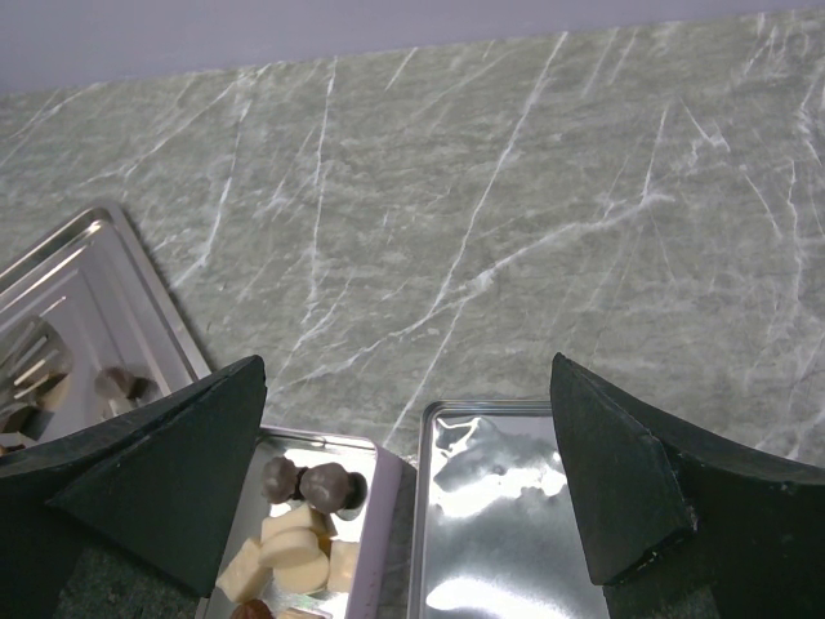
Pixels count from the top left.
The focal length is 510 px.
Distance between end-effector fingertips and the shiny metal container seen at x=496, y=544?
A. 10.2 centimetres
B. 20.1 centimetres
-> B.
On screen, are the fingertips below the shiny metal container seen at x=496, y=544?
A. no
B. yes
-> A.
